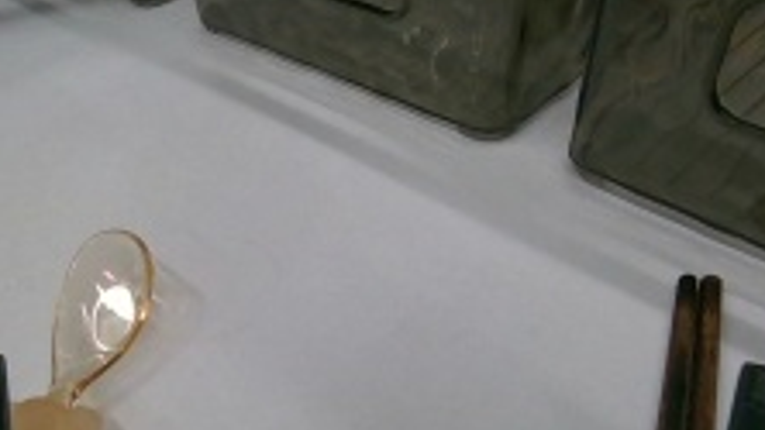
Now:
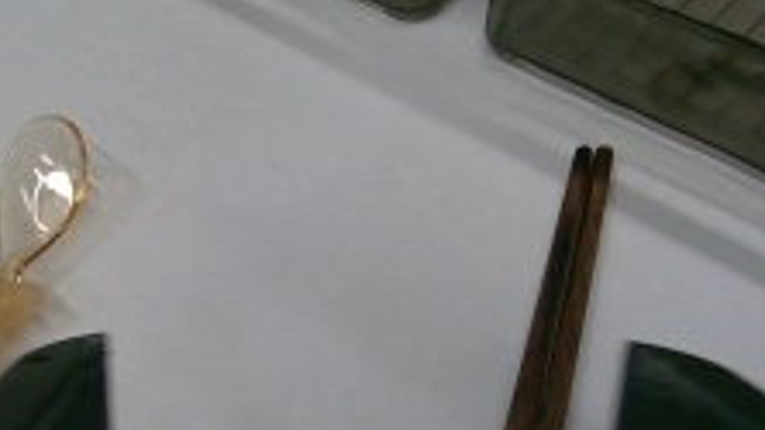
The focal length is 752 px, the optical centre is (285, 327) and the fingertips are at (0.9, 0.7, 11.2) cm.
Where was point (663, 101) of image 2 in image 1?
out of view
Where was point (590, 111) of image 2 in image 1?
[689, 237]
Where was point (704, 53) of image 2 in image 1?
out of view
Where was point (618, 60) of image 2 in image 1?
[717, 183]
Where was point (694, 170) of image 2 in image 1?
out of view
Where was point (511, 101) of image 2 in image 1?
[601, 224]
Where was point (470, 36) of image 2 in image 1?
[551, 156]
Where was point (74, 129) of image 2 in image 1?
[139, 243]
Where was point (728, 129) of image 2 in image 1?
out of view
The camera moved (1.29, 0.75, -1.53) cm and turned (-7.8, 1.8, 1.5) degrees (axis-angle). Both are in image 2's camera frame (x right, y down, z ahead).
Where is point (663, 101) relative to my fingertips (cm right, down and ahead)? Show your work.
Match in image 1: out of view, so can't triangulate
Depth by eye: about 19.1 cm
Right of the camera = (x - centre x) * depth / focal length = (663 - 285) * 19.1 / 752 = 9.6 cm
Down from the camera = (y - centre y) * depth / focal length = (101 - 327) * 19.1 / 752 = -5.7 cm
From the fingertips = (right, down, depth) - fingertips = (9.6, -5.7, 19.1) - (0.9, 0.7, 11.2) = (8.7, -6.4, 7.9) cm
Between the fingers? no
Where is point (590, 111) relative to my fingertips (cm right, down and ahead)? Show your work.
Match in image 1: (689, 237)
Lens distortion: small
Without the rotation = (689, 237) rotated by (7.8, -1.8, -1.5) degrees = (665, 123)
Shift in x = 665 - 590 = 75 px
Pixels from centre = 665 - 285 = 380 px
Depth = (focal length * move right - pixels from centre * move ahead) / shift = (752 * 1.29 - 380 * (-1.53)) / 75 = (970.08 - (-581.4)) / 75 = 1551.48 / 75 = 20.7 cm
Right of the camera = (x - centre x) * depth / focal length = (590 - 285) * 20.7 / 752 = 8.4 cm
Down from the camera = (y - centre y) * depth / focal length = (111 - 327) * 20.7 / 752 = -5.9 cm
From the fingertips = (right, down, depth) - fingertips = (8.4, -5.9, 20.7) - (0.9, 0.7, 11.2) = (7.5, -6.6, 9.5) cm
Between the fingers? no
